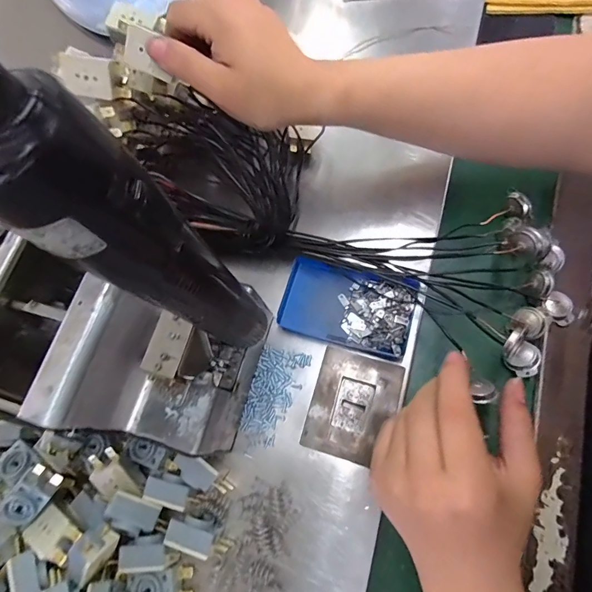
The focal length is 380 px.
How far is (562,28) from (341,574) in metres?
0.617

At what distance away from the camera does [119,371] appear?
0.815 feet

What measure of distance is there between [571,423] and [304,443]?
0.216m

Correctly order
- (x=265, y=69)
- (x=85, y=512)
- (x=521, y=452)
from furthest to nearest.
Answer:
(x=85, y=512), (x=265, y=69), (x=521, y=452)

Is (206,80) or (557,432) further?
(557,432)

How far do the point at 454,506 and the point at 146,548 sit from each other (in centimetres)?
23.0

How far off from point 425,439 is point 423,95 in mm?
255

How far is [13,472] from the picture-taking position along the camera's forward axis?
12.07 inches

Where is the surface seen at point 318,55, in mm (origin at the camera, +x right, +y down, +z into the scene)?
(31, -334, 525)

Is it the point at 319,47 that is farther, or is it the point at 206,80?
the point at 319,47

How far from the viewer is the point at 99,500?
300 mm

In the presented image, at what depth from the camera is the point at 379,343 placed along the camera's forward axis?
320 millimetres

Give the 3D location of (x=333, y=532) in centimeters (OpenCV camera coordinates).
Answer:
(2.9, 18.3, 29.3)

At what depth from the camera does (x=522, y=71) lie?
287 millimetres

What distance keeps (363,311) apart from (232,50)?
0.733 ft

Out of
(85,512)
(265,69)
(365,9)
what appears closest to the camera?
(265,69)

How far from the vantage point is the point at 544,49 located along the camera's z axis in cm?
27.8

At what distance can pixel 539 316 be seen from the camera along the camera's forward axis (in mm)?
315

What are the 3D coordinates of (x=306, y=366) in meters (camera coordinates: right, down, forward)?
(0.009, 0.062, 0.333)

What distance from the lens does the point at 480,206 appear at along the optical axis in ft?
1.300

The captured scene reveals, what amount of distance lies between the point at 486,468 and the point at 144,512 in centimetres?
24.7

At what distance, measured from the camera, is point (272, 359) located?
33.7cm

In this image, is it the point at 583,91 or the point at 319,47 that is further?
the point at 319,47
